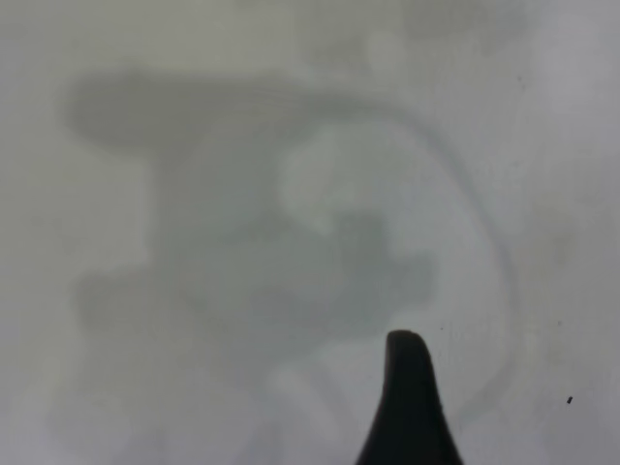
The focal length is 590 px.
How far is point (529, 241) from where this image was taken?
0.925ft

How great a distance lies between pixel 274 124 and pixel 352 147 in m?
0.04

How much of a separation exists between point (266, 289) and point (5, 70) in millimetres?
132

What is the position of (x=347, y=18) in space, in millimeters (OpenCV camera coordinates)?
(13, -91, 245)

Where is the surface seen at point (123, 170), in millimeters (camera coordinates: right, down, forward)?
(-77, -27, 238)

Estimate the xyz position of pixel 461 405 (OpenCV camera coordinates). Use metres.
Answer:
(0.071, 0.081, 0.291)

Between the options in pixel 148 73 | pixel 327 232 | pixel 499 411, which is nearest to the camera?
pixel 148 73

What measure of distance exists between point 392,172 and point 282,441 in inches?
5.24

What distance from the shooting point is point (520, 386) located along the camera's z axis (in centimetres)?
29.6

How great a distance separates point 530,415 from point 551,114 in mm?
148

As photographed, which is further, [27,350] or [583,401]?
[583,401]

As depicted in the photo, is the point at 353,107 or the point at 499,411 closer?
the point at 353,107

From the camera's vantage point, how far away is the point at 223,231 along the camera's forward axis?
251 millimetres

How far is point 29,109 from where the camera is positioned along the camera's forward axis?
0.744 ft

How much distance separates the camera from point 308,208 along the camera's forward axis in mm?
257

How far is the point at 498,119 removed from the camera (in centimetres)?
26.7

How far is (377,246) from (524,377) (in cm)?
10.4

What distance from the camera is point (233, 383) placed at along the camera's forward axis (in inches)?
10.45

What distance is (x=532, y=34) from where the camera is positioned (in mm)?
263

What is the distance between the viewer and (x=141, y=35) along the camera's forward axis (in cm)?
23.0

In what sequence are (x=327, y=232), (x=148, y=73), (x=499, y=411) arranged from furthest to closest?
(x=499, y=411)
(x=327, y=232)
(x=148, y=73)

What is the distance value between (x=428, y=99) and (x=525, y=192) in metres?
0.07

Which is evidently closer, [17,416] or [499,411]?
[17,416]
